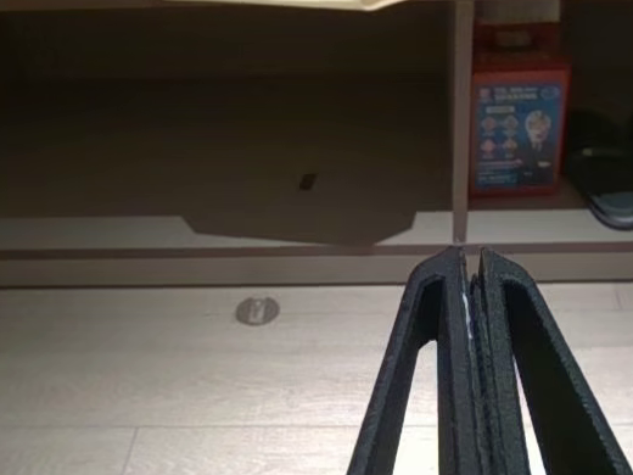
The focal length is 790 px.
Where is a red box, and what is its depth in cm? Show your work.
Position in the image: (519, 61)
Endpoints: (519, 24), (519, 194)
Size in pixels = 194 - 24 = 170 px
Physical size ≈ 23.1 cm
Distance = focal length · physical size / size in pixels = 790 · 23.1 / 170 = 107.3 cm
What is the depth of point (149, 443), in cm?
92.8
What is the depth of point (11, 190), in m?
1.183
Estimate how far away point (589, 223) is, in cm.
109.2
